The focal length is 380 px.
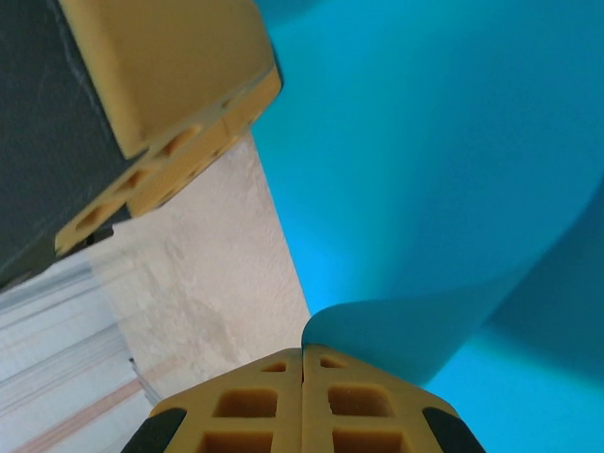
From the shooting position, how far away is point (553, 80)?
0.059 m

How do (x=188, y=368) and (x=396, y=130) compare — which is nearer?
(x=396, y=130)

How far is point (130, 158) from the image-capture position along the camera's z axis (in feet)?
0.206

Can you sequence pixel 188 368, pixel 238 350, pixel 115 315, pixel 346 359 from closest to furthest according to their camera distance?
pixel 346 359 < pixel 238 350 < pixel 188 368 < pixel 115 315

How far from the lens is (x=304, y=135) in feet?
0.355

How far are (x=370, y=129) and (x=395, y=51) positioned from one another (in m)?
0.018

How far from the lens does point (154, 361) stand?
0.472 metres

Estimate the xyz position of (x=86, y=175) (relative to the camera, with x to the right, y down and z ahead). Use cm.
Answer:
(-3.6, -0.8, 6.3)

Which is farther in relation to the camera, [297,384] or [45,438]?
[45,438]

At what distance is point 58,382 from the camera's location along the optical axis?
592 mm

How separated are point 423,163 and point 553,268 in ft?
0.106

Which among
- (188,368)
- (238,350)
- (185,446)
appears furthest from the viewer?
(188,368)

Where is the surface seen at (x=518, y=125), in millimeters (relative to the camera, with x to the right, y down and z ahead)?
(37, -17, 65)

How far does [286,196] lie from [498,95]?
7.2 centimetres

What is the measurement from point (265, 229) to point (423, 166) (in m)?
0.076

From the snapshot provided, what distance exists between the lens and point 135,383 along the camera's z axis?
26.33 inches

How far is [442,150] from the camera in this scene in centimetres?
7.8

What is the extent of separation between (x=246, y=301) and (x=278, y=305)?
30mm

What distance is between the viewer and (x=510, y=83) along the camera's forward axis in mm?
64

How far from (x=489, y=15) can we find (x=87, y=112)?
68 mm

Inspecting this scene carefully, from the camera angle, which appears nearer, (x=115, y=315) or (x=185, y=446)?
(x=185, y=446)

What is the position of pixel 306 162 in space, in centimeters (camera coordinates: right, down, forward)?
(0.1, -1.9, 11.2)

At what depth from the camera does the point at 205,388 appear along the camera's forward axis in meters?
0.070
